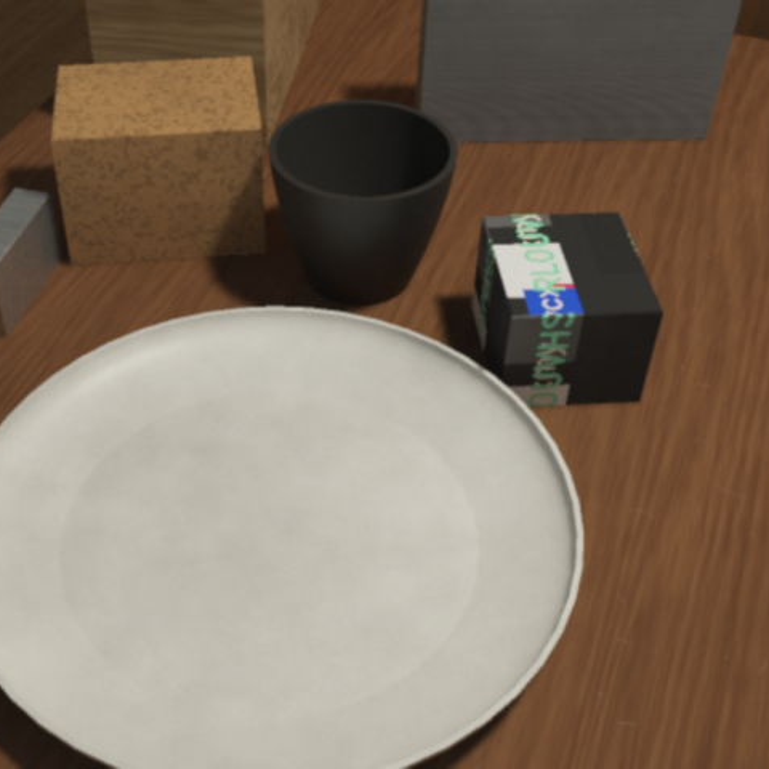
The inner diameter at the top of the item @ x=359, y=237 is 7.4 centimetres.
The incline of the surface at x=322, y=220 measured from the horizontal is 81°.
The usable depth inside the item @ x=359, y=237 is 6.1 centimetres.
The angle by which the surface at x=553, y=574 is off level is 30°.
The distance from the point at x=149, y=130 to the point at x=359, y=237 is 10.5 centimetres.
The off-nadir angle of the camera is 47°.
